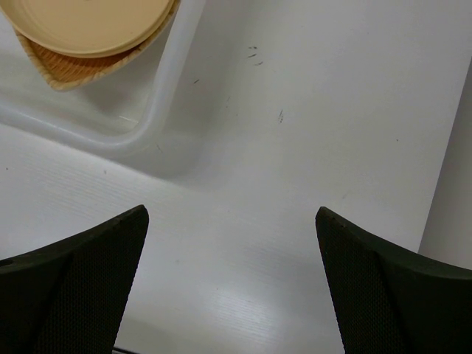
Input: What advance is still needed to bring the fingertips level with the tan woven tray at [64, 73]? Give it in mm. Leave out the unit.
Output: 200
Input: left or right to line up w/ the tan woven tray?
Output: left
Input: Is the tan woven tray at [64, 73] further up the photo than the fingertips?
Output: yes
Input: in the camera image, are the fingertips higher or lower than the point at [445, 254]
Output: higher
